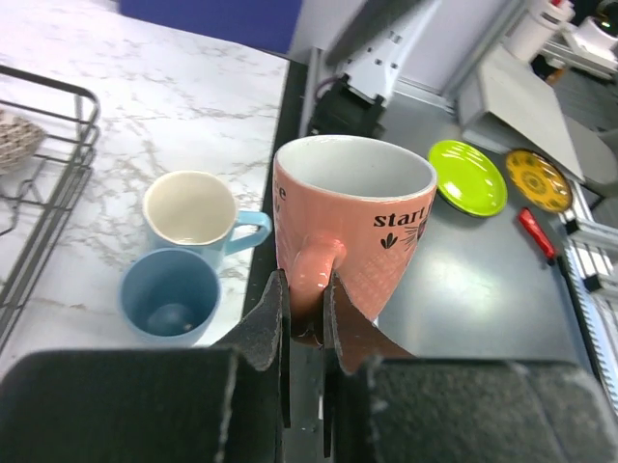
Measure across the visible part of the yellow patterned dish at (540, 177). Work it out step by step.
True span ~ 14.7 cm
Edges: (508, 154), (569, 207)
Span in pixels = sqrt((569 - 508)**2 + (207 - 154)**2) = 81 px
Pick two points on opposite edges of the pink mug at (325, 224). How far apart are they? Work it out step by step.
True span ~ 6.0 cm
Edges: (273, 218), (421, 235)
Span in pixels = sqrt((421 - 273)**2 + (235 - 218)**2) = 149 px
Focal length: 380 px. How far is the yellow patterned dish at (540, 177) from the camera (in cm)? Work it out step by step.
Depth = focal length * true span / span in pixels = 380 * 14.7 / 81 = 69.0 cm
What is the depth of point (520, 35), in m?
0.812
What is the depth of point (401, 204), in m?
0.134
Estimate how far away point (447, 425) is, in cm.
3.1
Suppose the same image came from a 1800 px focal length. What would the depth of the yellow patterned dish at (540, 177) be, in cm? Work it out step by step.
Depth = focal length * true span / span in pixels = 1800 * 14.7 / 81 = 326.7 cm
